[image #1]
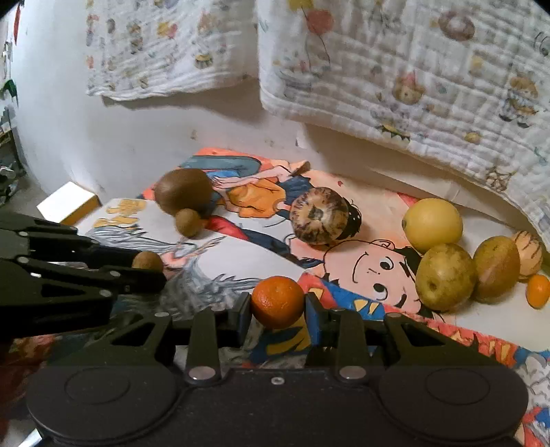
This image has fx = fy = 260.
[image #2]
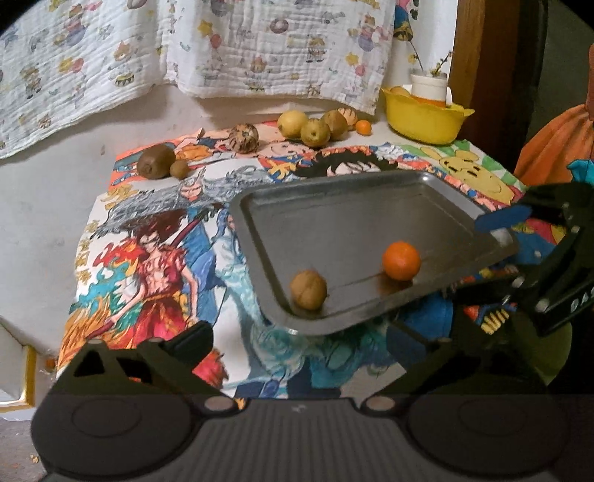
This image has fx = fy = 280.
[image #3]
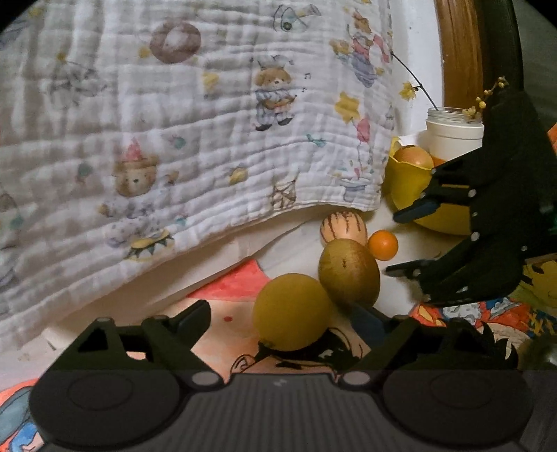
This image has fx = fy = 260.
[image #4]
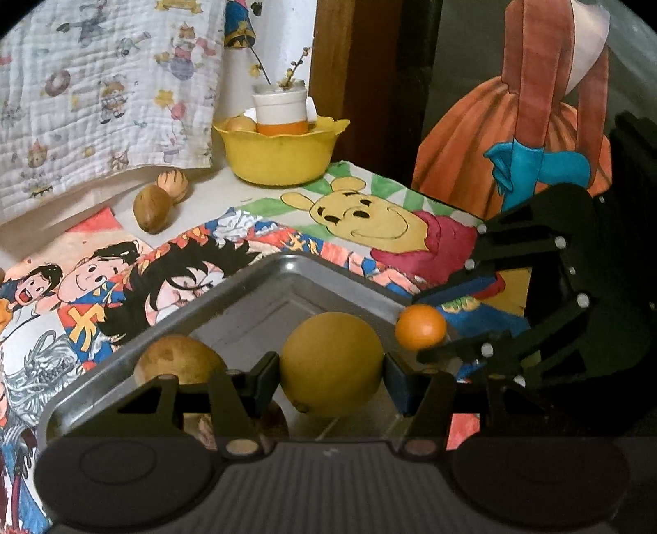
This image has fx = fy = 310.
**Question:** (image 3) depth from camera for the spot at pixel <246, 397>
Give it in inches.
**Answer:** 1.9 inches from the camera.

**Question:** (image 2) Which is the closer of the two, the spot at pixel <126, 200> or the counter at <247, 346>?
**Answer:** The counter at <247, 346> is in front.

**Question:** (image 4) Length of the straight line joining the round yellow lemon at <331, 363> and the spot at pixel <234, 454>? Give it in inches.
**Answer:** Somewhere around 3.5 inches.

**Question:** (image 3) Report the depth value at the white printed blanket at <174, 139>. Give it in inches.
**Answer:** 5.8 inches, roughly.

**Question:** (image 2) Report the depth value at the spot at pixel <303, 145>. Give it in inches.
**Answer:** It's roughly 18.1 inches from the lens.

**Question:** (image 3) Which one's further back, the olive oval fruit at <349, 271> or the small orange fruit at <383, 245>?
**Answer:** The small orange fruit sits farther back.

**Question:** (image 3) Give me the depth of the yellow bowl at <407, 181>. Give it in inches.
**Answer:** Maybe 11.2 inches.

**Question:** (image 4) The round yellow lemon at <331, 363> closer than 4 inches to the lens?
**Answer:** no

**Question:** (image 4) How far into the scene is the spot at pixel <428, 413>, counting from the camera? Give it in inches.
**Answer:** The spot at pixel <428, 413> sits about 3.0 inches away.

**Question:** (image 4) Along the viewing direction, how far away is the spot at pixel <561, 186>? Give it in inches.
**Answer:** I'd estimate 5.9 inches.

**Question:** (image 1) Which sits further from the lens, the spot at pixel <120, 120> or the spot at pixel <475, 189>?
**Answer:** The spot at pixel <120, 120> is deeper.

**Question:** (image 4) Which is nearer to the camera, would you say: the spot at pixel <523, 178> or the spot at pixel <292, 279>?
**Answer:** The spot at pixel <292, 279> sits closer.

